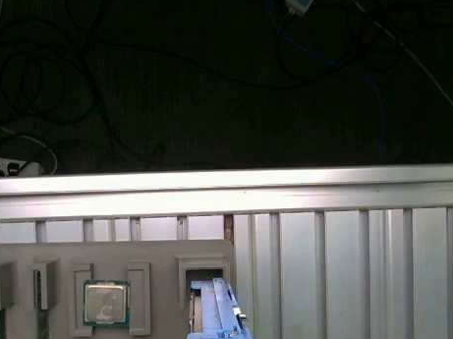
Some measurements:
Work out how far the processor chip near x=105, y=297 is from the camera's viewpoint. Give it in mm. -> 311 mm
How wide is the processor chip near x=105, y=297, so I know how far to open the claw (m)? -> 0.035 m
